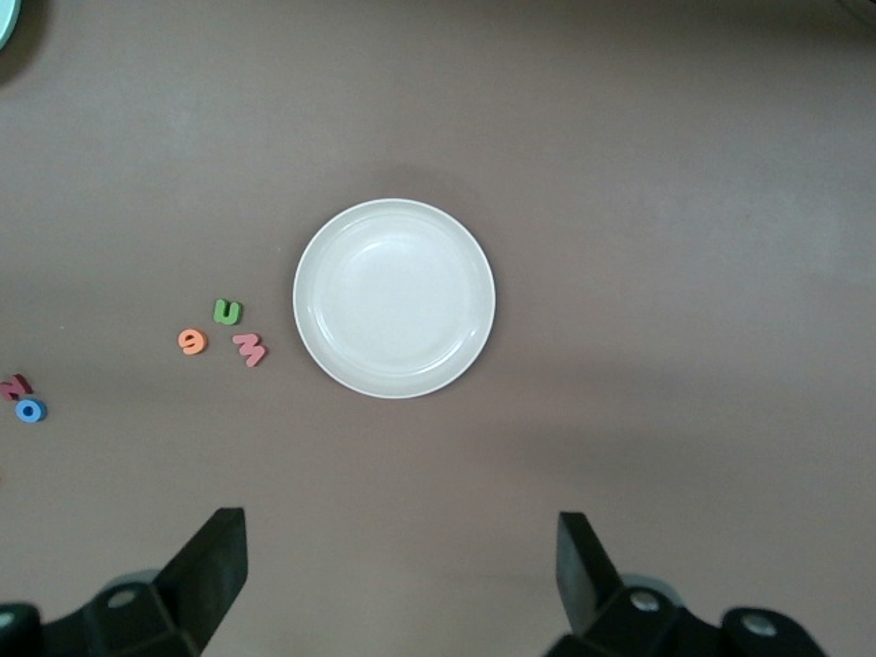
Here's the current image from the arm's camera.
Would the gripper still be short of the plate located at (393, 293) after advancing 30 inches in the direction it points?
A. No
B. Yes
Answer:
A.
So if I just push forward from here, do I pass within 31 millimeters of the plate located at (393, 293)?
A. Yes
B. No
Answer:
B.
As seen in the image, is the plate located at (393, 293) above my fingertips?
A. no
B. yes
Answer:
B.
